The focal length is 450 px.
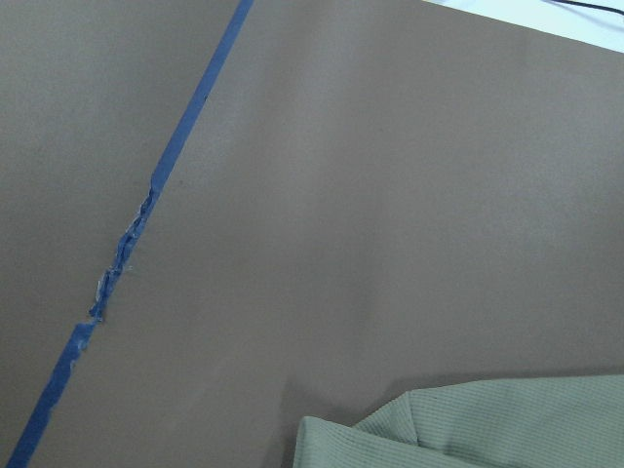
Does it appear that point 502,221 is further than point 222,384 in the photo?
Yes

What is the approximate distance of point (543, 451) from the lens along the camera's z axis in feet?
0.755

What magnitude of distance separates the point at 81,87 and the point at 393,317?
9.93 inches

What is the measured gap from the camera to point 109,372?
240mm

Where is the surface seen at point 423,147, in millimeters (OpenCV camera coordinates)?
(71, -57, 291)

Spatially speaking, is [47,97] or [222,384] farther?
[47,97]

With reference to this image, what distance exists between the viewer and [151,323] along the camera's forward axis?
0.249 m

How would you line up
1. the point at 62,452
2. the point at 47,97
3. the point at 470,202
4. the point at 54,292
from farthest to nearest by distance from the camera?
1. the point at 47,97
2. the point at 470,202
3. the point at 54,292
4. the point at 62,452

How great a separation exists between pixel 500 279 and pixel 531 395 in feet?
0.209

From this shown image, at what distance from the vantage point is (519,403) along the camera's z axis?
0.237 meters

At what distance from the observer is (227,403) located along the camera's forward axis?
0.236 metres

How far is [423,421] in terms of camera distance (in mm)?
232

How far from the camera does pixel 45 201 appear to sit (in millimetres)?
274

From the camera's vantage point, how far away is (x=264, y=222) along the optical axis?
0.271 meters

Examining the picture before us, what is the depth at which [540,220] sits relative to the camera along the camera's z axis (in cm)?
27.5

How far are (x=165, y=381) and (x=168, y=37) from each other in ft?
0.763

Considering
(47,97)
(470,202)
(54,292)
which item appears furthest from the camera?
(47,97)

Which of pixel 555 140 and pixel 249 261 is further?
pixel 555 140

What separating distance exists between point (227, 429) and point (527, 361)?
0.164 metres

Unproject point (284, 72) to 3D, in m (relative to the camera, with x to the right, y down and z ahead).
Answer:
(-0.019, -0.112, 0.310)

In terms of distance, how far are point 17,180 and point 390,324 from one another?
0.793ft

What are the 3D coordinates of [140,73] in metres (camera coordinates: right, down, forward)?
(-0.117, -0.111, 0.308)

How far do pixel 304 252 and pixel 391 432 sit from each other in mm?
107
